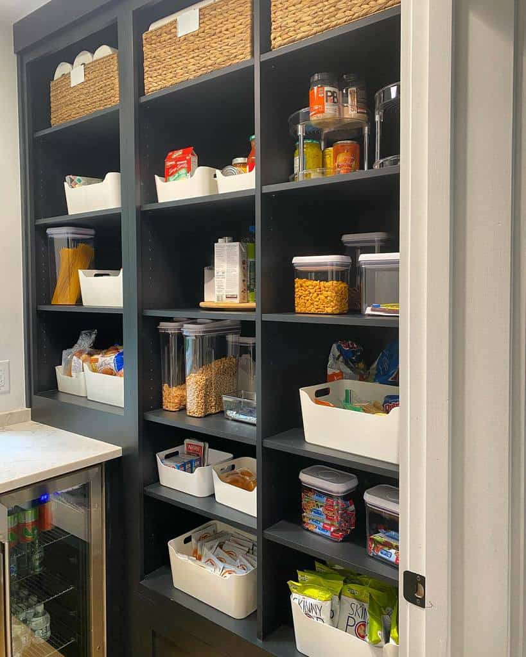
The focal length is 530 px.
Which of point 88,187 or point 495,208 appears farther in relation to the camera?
point 88,187

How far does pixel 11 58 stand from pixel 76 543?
1926mm

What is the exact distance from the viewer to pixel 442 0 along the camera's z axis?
0.92m

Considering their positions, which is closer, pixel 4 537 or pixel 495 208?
pixel 495 208

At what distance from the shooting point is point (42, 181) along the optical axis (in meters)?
2.22

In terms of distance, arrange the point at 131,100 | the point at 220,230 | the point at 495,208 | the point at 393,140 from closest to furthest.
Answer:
the point at 495,208, the point at 393,140, the point at 131,100, the point at 220,230

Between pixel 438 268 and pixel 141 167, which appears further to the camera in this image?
pixel 141 167

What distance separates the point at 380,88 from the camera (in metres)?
1.56

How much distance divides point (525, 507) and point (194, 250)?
1.44m

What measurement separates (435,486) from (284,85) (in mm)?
1170

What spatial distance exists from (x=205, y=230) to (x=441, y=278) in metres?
1.26

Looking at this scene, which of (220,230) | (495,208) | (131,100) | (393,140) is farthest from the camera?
(220,230)

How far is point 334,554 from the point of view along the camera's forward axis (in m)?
1.39

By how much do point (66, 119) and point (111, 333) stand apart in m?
0.93

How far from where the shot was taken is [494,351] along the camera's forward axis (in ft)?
2.92

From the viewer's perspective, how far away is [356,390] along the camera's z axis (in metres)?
1.59

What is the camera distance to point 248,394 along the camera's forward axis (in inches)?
71.6

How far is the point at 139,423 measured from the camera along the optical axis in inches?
72.0

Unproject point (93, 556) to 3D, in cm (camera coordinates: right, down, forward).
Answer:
(-60, 80, 187)

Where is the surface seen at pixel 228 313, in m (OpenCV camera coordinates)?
(-0.10, -0.05, 1.61)

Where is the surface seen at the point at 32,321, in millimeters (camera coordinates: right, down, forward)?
(-967, -28, 2227)

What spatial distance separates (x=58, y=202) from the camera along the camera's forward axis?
90.0 inches

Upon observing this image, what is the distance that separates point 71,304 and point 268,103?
119 centimetres
